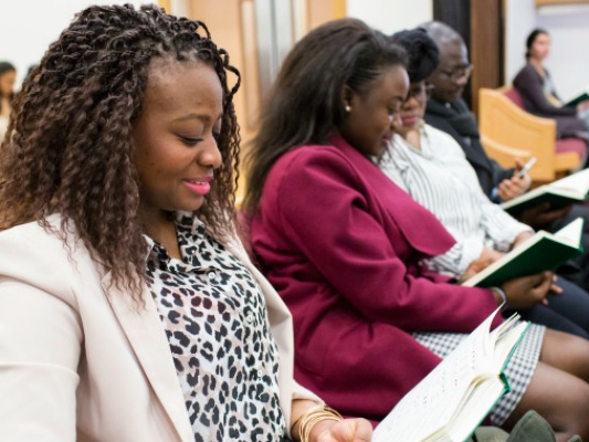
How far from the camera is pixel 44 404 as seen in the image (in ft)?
2.89

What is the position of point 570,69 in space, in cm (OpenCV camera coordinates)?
(287, -158, 815)

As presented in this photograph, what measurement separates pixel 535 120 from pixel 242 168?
423cm

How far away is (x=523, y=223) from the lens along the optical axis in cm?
261

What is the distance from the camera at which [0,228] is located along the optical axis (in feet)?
3.45

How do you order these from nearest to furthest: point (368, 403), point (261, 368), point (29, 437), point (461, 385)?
point (29, 437) < point (461, 385) < point (261, 368) < point (368, 403)

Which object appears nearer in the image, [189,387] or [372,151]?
[189,387]

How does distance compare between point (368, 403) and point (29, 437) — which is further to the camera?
point (368, 403)

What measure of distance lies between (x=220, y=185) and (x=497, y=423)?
87cm

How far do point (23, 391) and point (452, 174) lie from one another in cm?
179

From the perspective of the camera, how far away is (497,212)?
249cm

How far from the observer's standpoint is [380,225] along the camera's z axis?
1.79 m

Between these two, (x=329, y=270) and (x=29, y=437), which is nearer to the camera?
(x=29, y=437)

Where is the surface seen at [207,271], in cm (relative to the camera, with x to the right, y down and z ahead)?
(-13, 8, 120)

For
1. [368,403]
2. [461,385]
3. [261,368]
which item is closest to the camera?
[461,385]

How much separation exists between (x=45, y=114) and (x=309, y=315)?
89 cm

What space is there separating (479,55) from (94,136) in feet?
18.3

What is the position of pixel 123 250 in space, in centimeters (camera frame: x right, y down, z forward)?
(-22, 4, 101)

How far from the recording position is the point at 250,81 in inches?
175

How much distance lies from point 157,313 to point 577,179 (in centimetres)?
184

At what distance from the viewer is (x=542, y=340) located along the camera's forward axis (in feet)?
6.45

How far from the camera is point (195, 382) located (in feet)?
3.54

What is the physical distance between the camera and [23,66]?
7.24 meters
